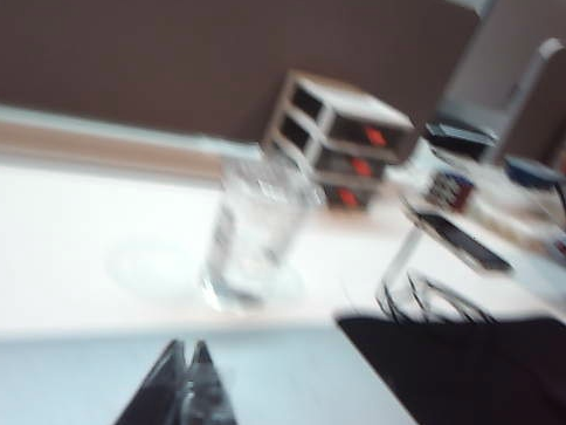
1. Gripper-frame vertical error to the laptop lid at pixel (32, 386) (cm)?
down by 18.5
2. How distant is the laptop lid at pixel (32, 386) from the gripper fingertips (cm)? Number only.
25.4
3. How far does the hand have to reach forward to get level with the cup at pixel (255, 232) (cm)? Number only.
28.3
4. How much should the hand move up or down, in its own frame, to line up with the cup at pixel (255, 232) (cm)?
down by 19.1
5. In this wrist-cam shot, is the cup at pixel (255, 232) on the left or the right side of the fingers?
right
